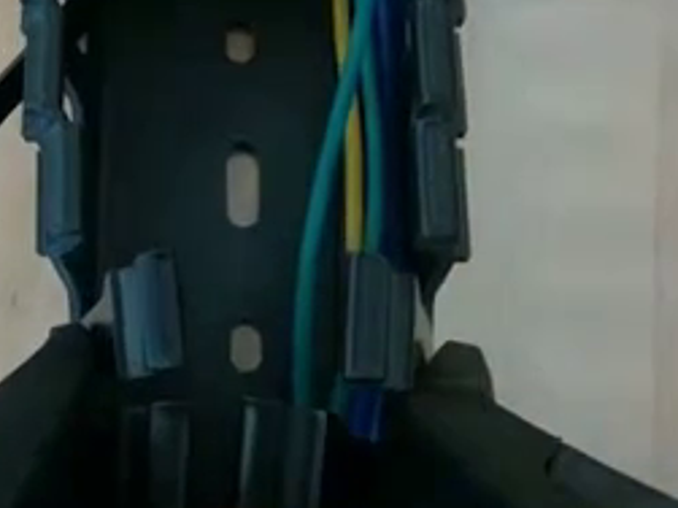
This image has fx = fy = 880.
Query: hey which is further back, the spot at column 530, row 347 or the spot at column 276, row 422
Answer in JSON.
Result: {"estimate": "spot at column 530, row 347"}
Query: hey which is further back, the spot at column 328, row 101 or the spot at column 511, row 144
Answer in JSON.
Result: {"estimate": "spot at column 511, row 144"}
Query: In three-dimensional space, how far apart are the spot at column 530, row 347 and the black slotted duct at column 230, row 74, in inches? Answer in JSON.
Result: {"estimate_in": 2.3}
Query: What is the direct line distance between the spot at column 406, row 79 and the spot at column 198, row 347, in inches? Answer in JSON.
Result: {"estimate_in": 1.5}
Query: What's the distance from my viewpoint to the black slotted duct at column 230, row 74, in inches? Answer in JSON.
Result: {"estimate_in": 4.1}
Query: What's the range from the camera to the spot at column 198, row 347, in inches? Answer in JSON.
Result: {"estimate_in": 3.9}
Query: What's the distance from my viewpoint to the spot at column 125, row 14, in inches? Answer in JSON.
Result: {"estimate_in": 4.1}
